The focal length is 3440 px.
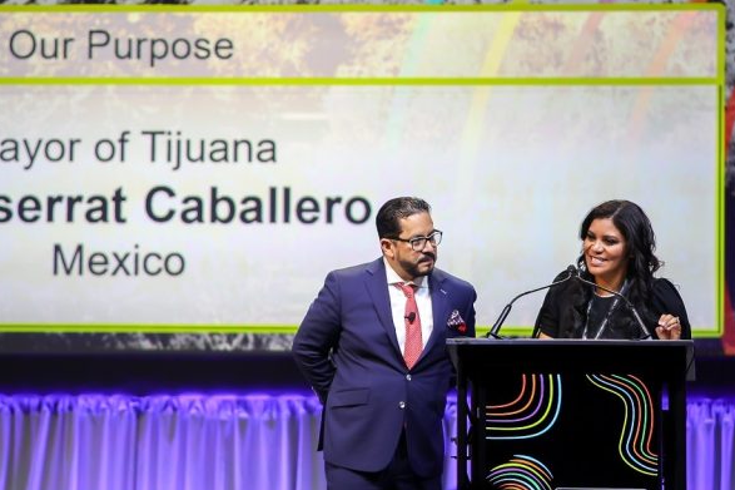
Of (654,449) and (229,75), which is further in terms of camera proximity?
(229,75)

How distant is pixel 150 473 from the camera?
45.9 ft

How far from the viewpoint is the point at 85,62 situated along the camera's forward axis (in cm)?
1359

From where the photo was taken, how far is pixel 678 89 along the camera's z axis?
1333cm

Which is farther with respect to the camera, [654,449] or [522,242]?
[522,242]

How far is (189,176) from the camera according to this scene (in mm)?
13552

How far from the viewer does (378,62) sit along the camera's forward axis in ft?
44.1

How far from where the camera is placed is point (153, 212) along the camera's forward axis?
44.4 feet

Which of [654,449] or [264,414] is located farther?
[264,414]

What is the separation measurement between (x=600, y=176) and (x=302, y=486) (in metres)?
1.78

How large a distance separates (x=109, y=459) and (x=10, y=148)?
1354mm

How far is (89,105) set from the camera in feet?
44.6

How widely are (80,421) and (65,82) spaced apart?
1403mm

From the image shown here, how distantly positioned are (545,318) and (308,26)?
13.9 feet

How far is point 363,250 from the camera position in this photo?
13463 mm

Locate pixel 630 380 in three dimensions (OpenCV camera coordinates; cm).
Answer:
(64, 33, 831)

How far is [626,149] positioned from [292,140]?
1311mm

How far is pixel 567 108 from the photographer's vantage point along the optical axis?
13389mm

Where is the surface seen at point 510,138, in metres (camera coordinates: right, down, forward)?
(0.56, -0.41, 13.38)

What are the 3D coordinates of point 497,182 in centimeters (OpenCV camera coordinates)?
(51, -24, 1337)

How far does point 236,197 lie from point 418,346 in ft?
12.0
